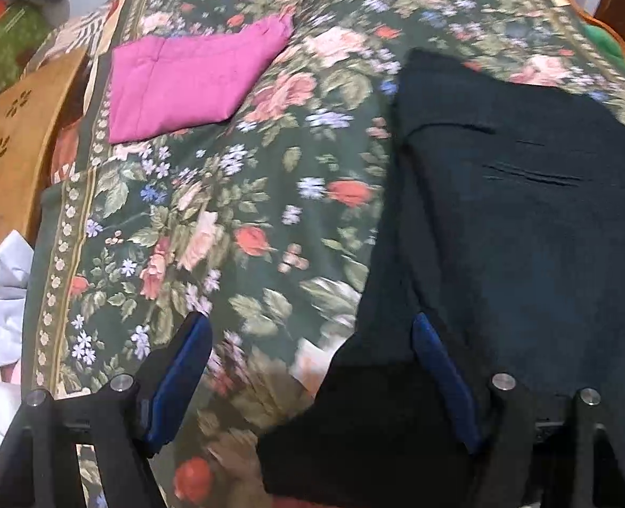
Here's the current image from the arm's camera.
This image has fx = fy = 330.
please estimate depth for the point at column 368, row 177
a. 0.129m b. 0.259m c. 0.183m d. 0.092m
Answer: c. 0.183m
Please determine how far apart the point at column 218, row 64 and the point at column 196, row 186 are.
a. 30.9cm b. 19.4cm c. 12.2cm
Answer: b. 19.4cm
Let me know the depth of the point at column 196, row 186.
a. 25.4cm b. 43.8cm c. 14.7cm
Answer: a. 25.4cm
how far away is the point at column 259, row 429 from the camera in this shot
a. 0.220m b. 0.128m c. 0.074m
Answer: b. 0.128m
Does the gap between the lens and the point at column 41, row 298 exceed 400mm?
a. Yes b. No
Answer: b. No
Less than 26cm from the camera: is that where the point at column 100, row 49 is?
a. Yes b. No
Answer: b. No
